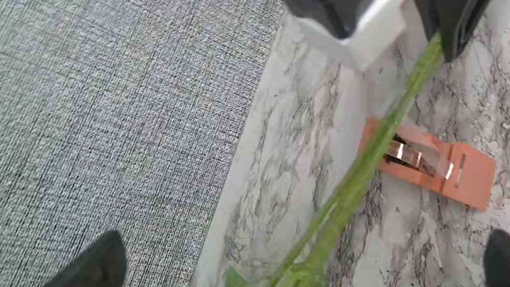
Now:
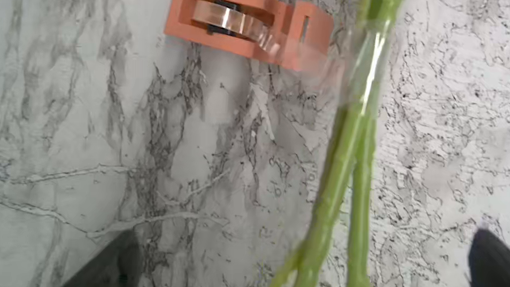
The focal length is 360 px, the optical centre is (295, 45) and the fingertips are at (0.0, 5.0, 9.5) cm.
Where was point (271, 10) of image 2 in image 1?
[437, 148]
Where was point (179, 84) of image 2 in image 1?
[364, 203]
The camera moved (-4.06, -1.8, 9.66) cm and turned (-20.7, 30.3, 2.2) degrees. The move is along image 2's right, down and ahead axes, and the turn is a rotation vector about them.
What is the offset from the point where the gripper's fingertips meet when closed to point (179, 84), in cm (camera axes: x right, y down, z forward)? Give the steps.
Match in image 1: (364, 203)
Lens distortion: small, but non-square pixels can throw off triangulation
Estimated depth ~ 31.7 cm
Right of the camera ~ -10.3 cm
Down from the camera ~ 3.2 cm
From the fingertips = (right, down, depth) - fingertips = (-10.3, 3.2, 31.7) - (0.0, 5.0, 9.5) = (-10.3, -1.8, 22.2) cm
Would the fingertips close on that exact spot? no
